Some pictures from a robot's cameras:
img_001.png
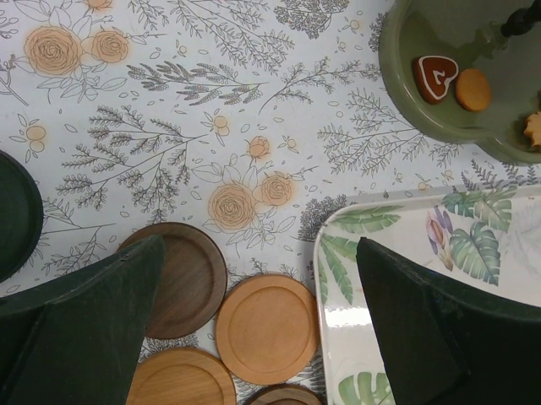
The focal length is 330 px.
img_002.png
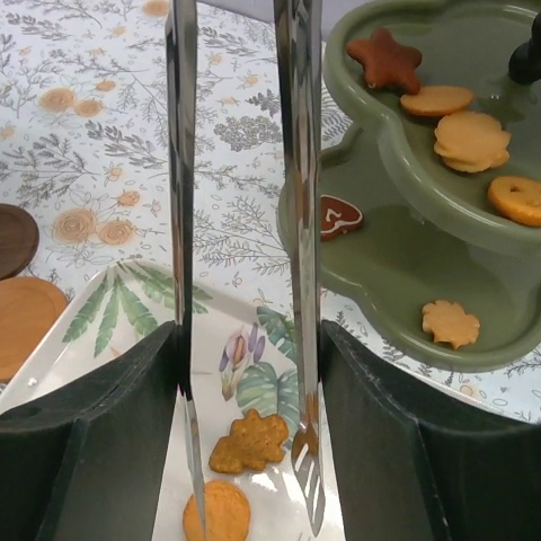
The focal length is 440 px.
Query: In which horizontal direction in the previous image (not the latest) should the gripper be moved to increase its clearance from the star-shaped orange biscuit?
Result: left
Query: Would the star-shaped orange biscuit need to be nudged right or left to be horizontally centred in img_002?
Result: left
